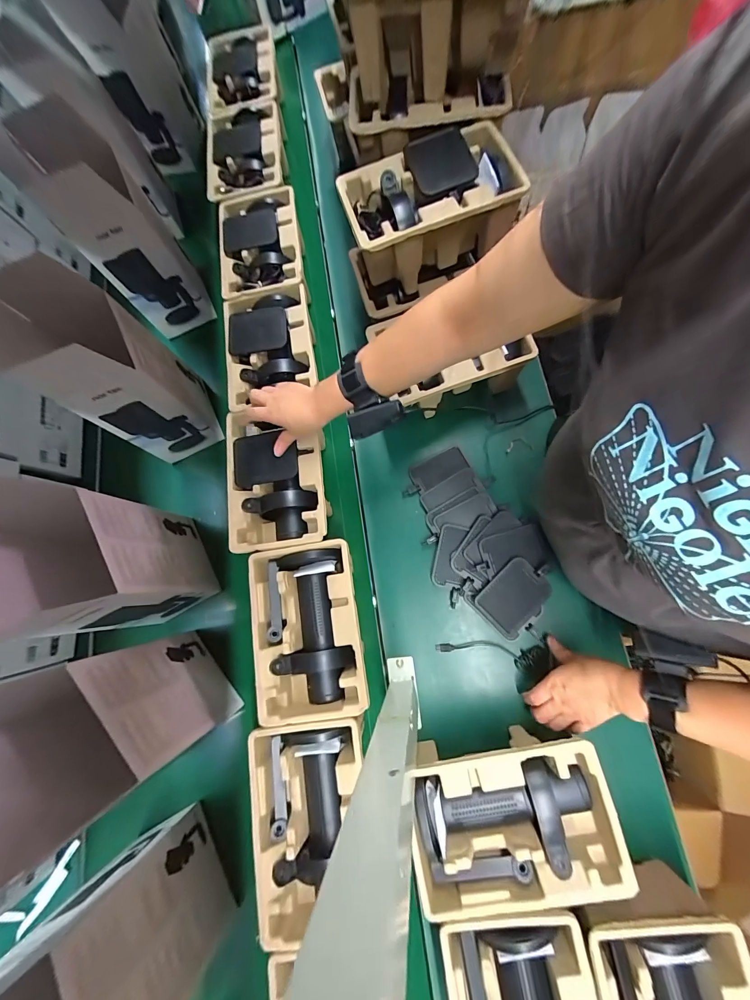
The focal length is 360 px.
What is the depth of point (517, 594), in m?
0.528
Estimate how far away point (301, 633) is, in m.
0.463
